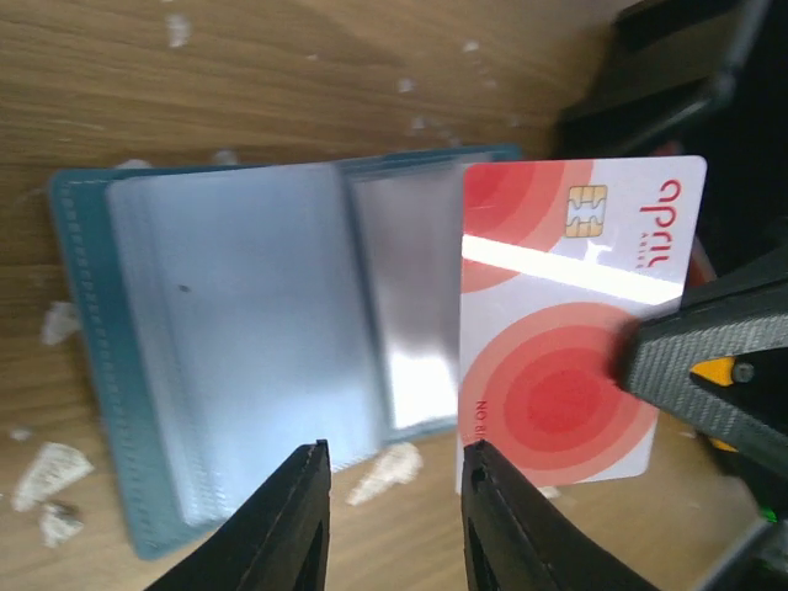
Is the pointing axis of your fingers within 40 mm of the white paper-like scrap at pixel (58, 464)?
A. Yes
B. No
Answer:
B
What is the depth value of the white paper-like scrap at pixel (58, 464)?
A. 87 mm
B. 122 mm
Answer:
B
